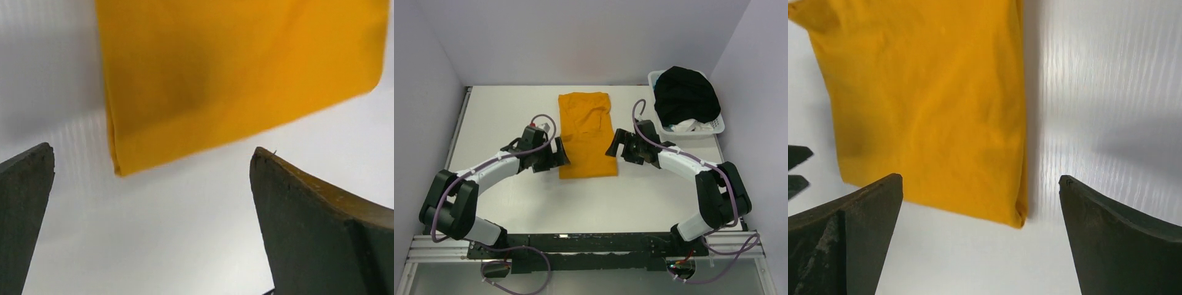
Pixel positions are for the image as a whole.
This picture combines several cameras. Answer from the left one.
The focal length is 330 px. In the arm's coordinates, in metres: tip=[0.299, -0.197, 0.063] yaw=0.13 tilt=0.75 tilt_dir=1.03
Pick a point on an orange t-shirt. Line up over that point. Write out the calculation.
Orange t-shirt: at (240, 25)
Going straight down, the gripper lands at: (115, 121)
Gap right in the image ≈ 0.082 m
Gap up in the image ≈ 0.051 m
Image right, in the arm's axes = (cos(yaw), sin(yaw)) = (cos(0.13), sin(0.13)) = (0.992, 0.130)
Image up, in the arm's axes = (-sin(yaw), cos(yaw)) = (-0.130, 0.992)
Move = gap right × image right + gap up × image up = 0.082 × (0.992, 0.130) + 0.051 × (-0.130, 0.992) = (0.075, 0.061) m
Goal = tip + move = (0.299, -0.197) + (0.075, 0.061) = (0.374, -0.136) m
Length of the move = √(0.075² + 0.061²) = 0.097 m
Lined up before the move (within 0.02 m)? 0.097 ≥ 0.02, so no
